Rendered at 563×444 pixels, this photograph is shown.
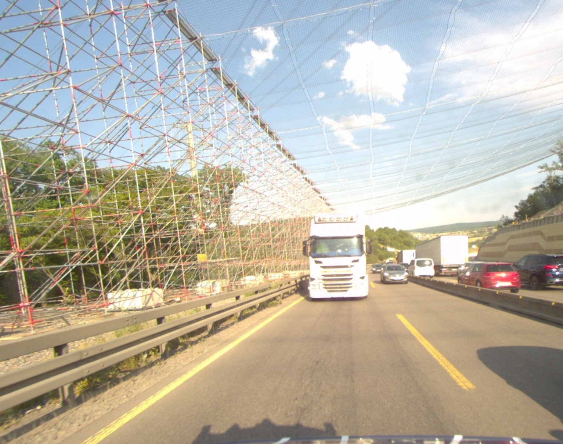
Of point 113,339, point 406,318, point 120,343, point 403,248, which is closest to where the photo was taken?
point 113,339

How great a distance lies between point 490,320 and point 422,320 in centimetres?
182

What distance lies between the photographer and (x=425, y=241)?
37.6m

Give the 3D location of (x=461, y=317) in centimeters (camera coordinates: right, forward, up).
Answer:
(509, 840, -265)

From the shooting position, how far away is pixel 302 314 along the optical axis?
11.2 m

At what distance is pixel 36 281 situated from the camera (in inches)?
1663

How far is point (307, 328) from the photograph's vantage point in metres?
8.53

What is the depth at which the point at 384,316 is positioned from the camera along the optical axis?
9677 millimetres

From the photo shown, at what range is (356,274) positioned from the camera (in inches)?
548

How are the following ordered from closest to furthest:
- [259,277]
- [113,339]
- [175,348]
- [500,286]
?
[113,339] → [175,348] → [500,286] → [259,277]

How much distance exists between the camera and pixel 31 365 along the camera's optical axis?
12.3 ft

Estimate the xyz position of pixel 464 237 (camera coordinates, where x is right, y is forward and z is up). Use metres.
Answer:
(17.68, 29.56, -1.27)

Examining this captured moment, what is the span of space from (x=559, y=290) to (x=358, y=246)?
1001 cm

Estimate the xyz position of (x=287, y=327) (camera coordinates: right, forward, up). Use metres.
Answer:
(0.21, 8.85, -2.85)

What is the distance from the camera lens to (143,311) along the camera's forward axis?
16.0 m

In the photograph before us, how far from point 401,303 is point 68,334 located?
36.1 ft

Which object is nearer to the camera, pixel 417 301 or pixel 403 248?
pixel 417 301

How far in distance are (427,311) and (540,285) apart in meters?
7.79

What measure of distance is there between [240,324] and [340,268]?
4875 millimetres

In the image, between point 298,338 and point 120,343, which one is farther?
point 298,338

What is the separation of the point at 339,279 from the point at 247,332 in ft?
18.3

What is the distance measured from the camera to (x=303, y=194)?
167ft

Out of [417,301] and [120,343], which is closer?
[120,343]
